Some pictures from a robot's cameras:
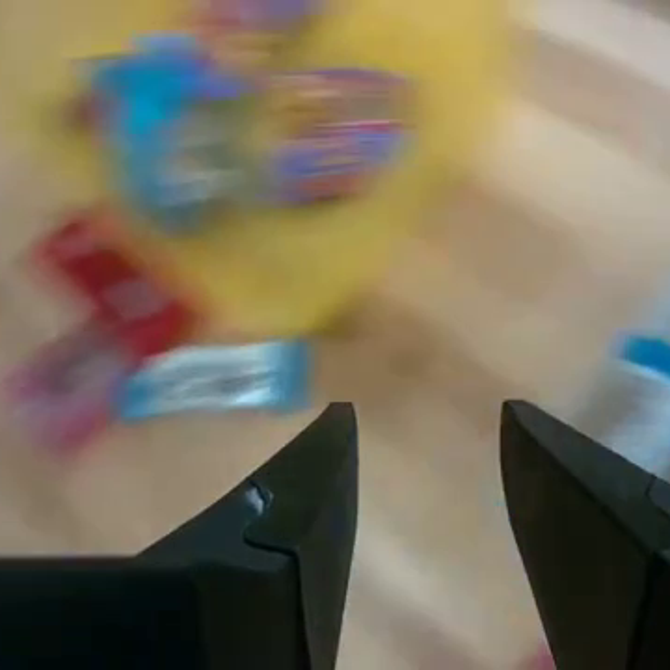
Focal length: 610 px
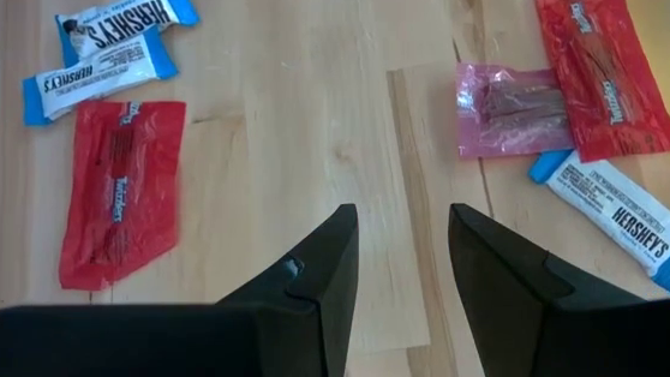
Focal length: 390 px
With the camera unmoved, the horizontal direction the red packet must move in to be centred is right.
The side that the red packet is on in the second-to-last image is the left.
